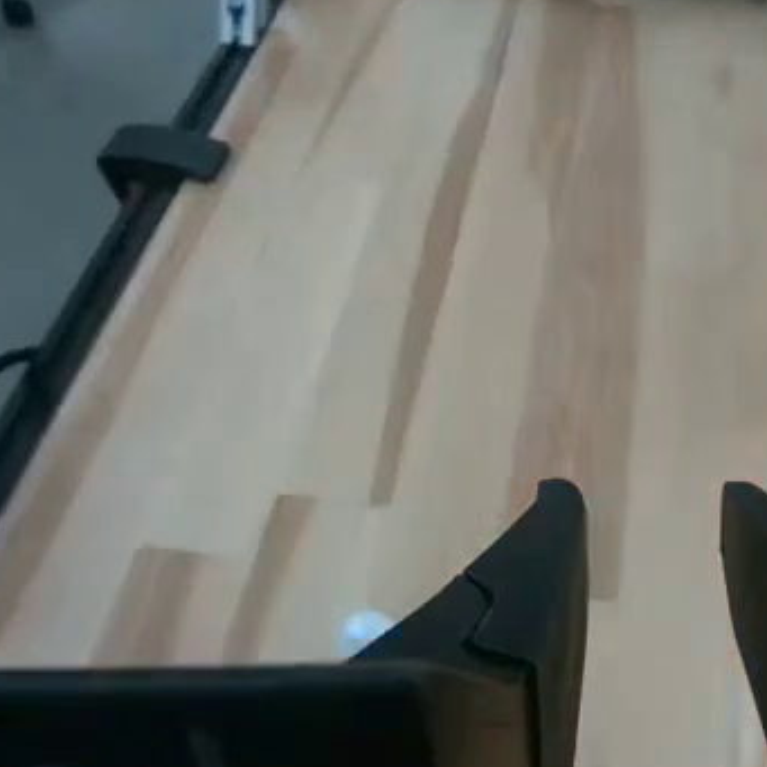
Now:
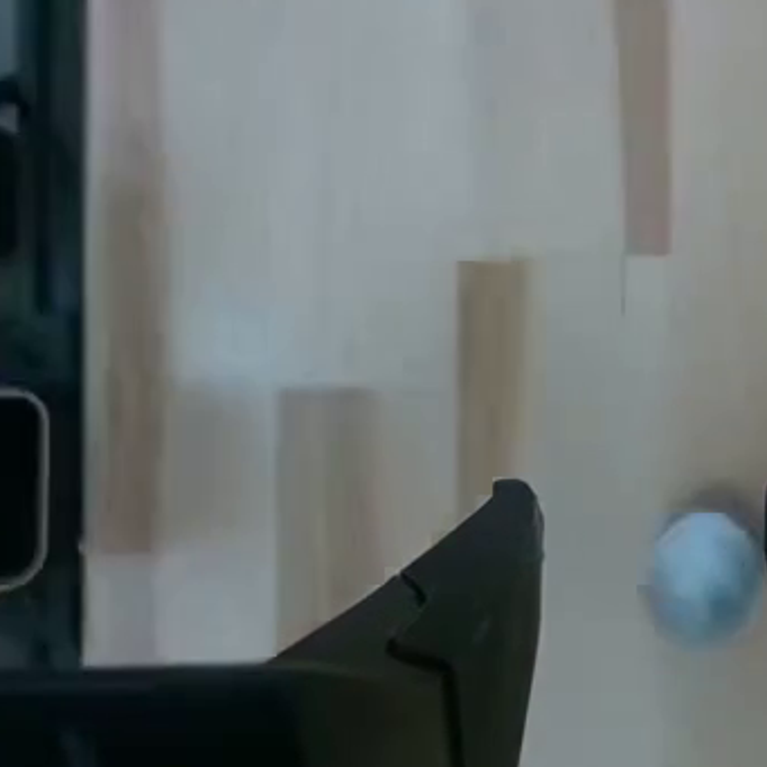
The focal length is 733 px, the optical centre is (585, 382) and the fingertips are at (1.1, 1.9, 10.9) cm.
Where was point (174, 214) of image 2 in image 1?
[110, 438]
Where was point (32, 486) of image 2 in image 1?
out of view
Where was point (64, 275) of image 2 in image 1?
[10, 460]
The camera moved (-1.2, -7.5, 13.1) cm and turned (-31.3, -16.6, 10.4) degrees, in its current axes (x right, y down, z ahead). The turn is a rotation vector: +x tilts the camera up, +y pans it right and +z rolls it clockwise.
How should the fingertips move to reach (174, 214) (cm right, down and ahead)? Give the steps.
In image 1: (110, 438)
Lens distortion: small
Corrected for the turn = (110, 438) rotated by (31.3, 16.6, -10.4) degrees = (328, 98)
Disparity in x = 328 − 174 = 154 px
Pixels from centre = 328 − 585 = -257 px
Depth = (focal length × move right − pixels from centre × move ahead) / disparity = (733 × (-1.2) − (-257) × 13.1) / 154 = (-879.6 − (-3366.7)) / 154 = 2487.1 / 154 = 16.1 cm
Right of the camera = (x − centre x) × depth / focal length = (174 − 585) × 16.1 / 733 = -9.0 cm
Down from the camera = (y − centre y) × depth / focal length = (214 − 382) × 16.1 / 733 = -3.7 cm
From the fingertips = (right, down, depth) − fingertips = (-9.0, -3.7, 16.1) − (1.1, 1.9, 10.9) = (-10.1, -5.6, 5.2) cm
Between the fingers? no
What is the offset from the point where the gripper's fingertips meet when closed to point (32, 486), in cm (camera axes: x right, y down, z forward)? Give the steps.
In image 1: out of view, so can't triangulate
Depth ≈ 15.8 cm
Right of the camera ≈ -12.1 cm
Down from the camera ≈ 2.3 cm
From the fingertips = (right, down, depth) − fingertips = (-12.1, 2.3, 15.8) − (1.1, 1.9, 10.9) = (-13.2, 0.4, 4.9) cm
Between the fingers? no
